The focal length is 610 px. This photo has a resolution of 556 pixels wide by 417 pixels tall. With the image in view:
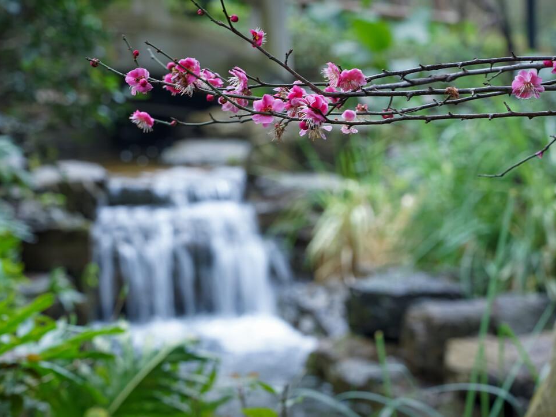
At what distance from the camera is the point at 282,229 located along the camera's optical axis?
229 inches

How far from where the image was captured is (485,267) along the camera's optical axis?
3750 millimetres

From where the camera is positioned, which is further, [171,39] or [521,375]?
[171,39]

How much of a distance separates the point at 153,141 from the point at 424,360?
24.3ft

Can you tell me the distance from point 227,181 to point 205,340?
225 centimetres

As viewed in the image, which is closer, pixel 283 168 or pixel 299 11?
pixel 283 168

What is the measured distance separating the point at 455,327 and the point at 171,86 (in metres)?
2.54

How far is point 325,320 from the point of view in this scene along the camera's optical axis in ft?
14.8

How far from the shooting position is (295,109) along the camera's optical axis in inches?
33.2

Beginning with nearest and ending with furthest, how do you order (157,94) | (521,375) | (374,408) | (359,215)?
(521,375), (374,408), (359,215), (157,94)

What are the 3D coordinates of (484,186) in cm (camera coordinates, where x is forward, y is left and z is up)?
(399, -133, 14)

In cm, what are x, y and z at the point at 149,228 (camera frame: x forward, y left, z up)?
(553, 117, -18)

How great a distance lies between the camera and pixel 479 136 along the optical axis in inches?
174

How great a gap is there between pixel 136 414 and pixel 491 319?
1.95m

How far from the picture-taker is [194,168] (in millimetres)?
7186

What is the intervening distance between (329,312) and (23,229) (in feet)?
7.38

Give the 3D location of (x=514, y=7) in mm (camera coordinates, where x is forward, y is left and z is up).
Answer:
(13218, -5032, 4280)

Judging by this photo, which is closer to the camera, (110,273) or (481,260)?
(481,260)

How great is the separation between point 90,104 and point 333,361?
220 cm

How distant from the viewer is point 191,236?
18.2 ft

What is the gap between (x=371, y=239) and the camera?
490cm

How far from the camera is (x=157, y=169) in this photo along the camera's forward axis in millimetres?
7259

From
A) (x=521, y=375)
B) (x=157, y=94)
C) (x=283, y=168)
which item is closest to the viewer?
(x=521, y=375)
